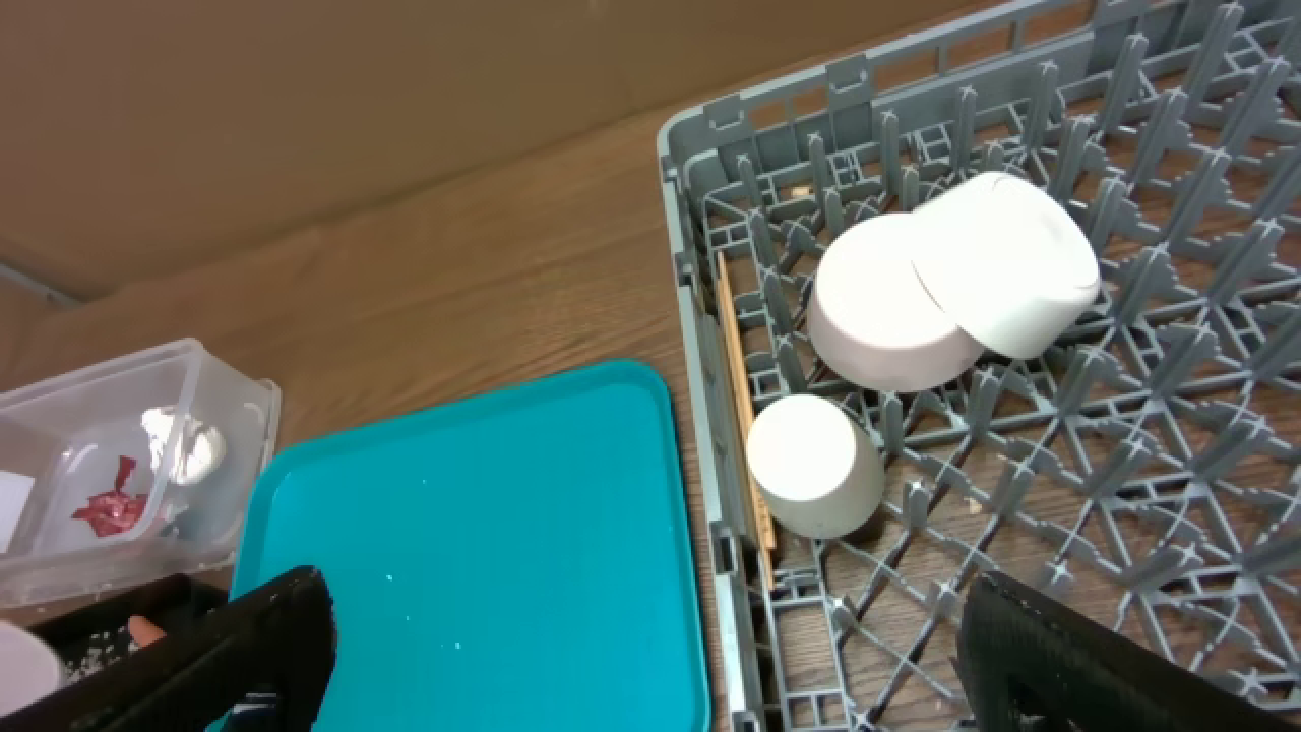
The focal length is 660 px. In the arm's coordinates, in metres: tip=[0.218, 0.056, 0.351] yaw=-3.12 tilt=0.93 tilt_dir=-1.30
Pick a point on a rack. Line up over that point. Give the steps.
Rack: at (1220, 531)
Going straight down, the gripper lands at: (831, 671)
Gap right in the image ~ 0.214 m
Gap up in the image ~ 0.067 m
Image right, in the arm's axes = (cos(yaw), sin(yaw)) = (cos(-3.12), sin(-3.12)) = (-1.000, -0.022)
Image up, in the arm's axes = (-sin(yaw), cos(yaw)) = (0.022, -1.000)
Move = gap right * image right + gap up * image up = 0.214 * (-1.000, -0.022) + 0.067 * (0.022, -1.000) = (-0.213, -0.072) m
Goal = tip + move = (0.218, 0.056) + (-0.213, -0.072) = (0.005, -0.016) m
Distance to move = sqrt((-0.213)**2 + (-0.072)**2) = 0.225 m
Lined up to begin with (within 0.02 m)? 0.225 >= 0.02, so no
